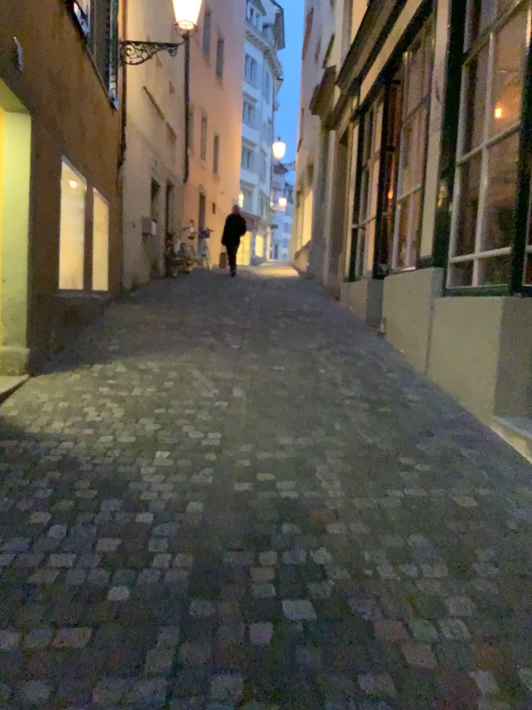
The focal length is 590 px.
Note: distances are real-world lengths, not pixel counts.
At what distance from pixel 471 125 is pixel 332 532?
11.2ft

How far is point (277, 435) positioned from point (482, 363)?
4.47ft

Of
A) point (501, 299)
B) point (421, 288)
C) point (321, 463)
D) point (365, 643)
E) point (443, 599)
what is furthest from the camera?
point (421, 288)

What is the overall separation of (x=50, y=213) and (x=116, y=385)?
1.66 m

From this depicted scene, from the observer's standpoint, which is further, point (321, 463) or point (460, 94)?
point (460, 94)

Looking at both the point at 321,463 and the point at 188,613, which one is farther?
the point at 321,463

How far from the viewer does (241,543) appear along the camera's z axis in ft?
7.23

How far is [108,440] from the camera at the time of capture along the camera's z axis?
3.17m

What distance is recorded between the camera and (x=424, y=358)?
185 inches

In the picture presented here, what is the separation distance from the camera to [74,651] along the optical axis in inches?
64.5

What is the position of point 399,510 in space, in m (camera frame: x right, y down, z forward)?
(0.56, 0.68, 2.47)

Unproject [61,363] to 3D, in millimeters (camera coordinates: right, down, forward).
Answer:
(-1687, 133, 4887)

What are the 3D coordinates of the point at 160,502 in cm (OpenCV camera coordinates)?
(-44, 65, 250)

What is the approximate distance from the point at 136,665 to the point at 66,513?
0.92 metres

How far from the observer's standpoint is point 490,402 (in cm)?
353

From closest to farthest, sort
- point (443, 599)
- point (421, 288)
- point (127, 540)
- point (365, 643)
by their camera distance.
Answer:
point (365, 643)
point (443, 599)
point (127, 540)
point (421, 288)

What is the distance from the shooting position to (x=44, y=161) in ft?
15.5

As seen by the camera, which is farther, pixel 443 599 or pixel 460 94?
pixel 460 94

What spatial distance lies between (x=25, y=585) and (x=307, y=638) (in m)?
0.94

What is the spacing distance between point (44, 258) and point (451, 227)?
10.7ft

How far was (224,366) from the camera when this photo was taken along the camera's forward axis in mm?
4902

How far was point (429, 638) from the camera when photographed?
5.67ft

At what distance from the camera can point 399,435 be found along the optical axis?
11.0 ft
